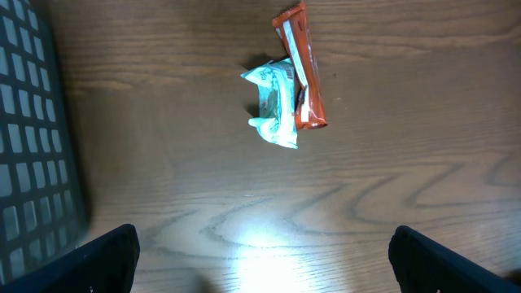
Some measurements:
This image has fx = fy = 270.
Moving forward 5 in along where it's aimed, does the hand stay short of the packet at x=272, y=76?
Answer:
Yes
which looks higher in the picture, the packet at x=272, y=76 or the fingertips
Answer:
The packet at x=272, y=76
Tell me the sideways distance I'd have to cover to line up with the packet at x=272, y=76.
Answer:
Right: 13 mm
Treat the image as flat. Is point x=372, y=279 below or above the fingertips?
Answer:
Below
